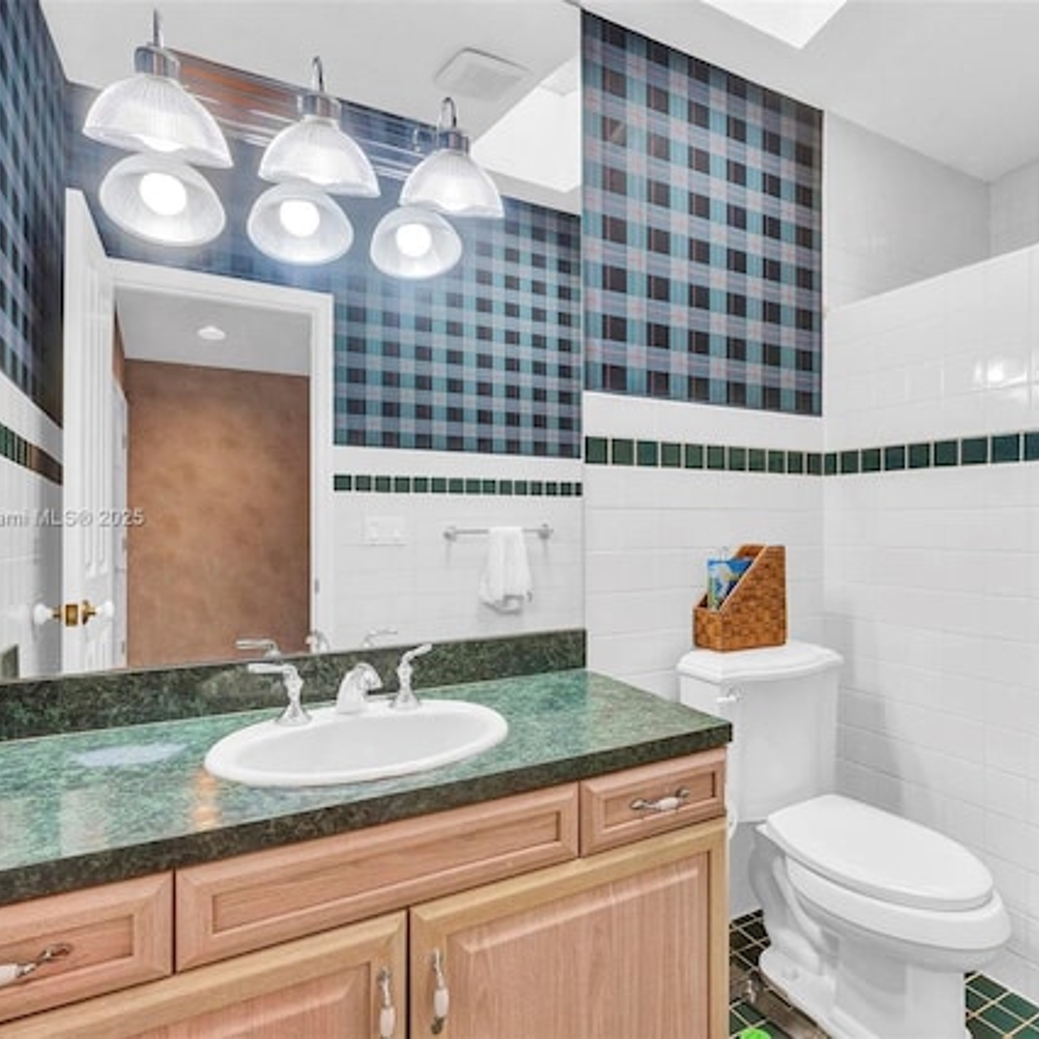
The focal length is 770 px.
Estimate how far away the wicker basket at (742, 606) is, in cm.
203.5
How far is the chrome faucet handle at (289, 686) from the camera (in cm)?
136.9
